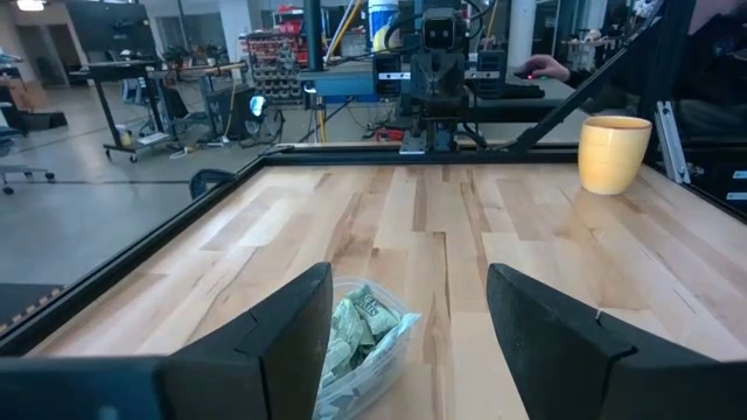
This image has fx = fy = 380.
the orange cup distance from fingertips: 17.1 in
